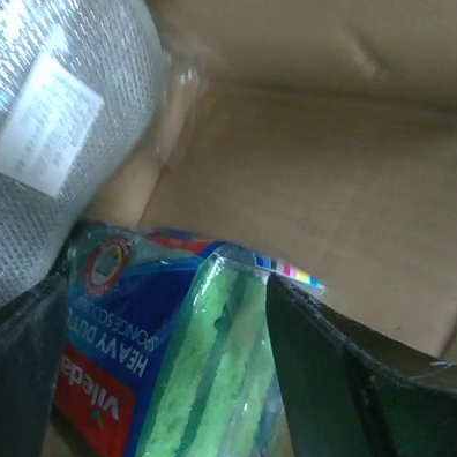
Query: Please find the distance between the sponge pack and the gripper's fingertips. [cm]
Result: 3.3
